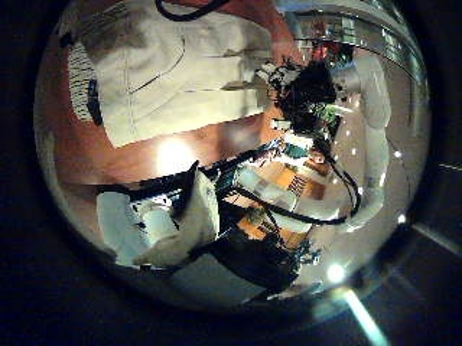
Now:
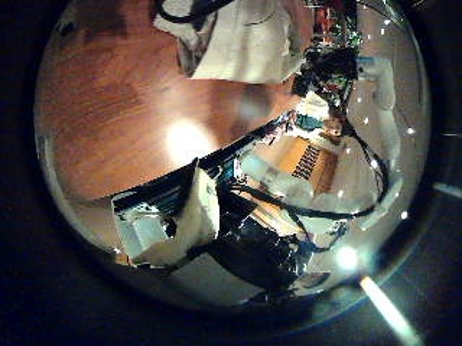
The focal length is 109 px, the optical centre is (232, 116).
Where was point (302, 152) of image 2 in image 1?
[289, 181]
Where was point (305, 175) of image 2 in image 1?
hidden
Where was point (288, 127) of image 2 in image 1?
[276, 153]
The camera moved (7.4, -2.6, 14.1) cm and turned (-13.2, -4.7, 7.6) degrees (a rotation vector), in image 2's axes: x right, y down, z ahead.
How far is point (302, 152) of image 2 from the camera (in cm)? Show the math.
Same point in image 1: (289, 181)
Lens distortion: too large to triangulate
Estimated depth ≈ 466.3 cm
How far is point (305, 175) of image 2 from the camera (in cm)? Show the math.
Same point in image 1: hidden, so can't triangulate
Estimated depth ≈ 410.6 cm
